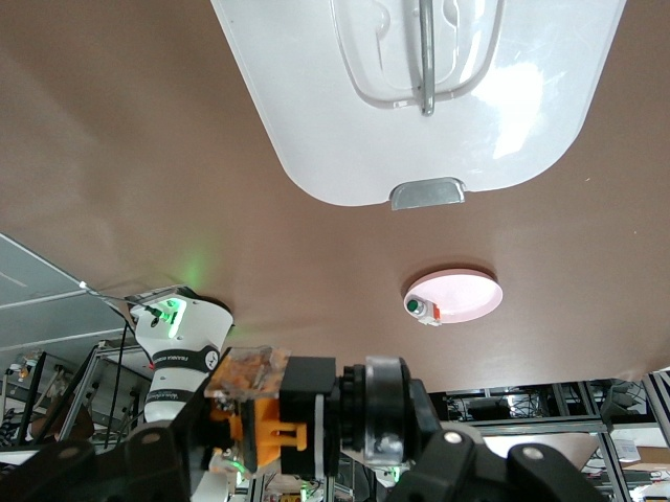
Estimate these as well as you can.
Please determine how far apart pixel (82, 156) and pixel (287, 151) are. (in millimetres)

366mm.

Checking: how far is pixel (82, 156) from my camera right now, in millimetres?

530mm.

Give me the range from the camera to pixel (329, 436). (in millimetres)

124mm.

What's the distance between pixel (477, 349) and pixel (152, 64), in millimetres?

896mm.

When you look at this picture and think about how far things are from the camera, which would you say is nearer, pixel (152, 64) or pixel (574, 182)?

Pixel (152, 64).

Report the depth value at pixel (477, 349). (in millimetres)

994mm.

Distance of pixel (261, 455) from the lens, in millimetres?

125mm.

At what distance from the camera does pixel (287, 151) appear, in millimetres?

322mm.

